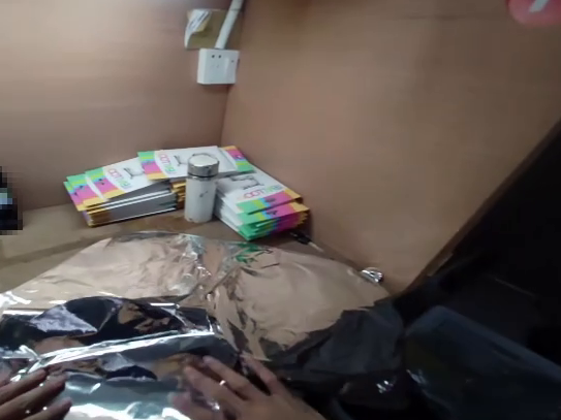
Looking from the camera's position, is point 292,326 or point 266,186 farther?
point 266,186

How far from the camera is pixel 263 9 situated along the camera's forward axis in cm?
59.8

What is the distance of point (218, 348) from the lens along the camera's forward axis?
422 millimetres

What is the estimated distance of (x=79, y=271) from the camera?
0.501 m

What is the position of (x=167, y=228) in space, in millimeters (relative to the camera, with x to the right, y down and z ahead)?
(-242, 54, 666)

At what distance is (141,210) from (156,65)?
0.405m

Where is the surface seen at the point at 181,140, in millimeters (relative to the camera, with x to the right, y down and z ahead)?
(-243, -228, 764)

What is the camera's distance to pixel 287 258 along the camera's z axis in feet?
2.145

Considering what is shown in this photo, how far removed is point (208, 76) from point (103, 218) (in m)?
0.465

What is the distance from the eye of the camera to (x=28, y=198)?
0.595 m

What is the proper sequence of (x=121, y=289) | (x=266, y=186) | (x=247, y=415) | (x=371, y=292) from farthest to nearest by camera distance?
(x=266, y=186) → (x=371, y=292) → (x=121, y=289) → (x=247, y=415)

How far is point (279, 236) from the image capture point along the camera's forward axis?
0.713m

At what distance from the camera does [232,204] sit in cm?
65.5

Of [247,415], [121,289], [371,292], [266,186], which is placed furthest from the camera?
[266,186]

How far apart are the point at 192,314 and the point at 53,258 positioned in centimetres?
30.2

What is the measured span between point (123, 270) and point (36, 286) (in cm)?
14.0

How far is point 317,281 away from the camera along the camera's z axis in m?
0.609

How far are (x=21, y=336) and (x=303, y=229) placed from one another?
54.9cm

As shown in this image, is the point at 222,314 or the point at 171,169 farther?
the point at 171,169

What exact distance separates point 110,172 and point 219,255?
13.43 inches

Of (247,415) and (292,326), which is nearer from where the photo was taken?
(247,415)

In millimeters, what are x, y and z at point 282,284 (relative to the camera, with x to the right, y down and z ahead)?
(0, 172, 586)

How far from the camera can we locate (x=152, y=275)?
0.531 m
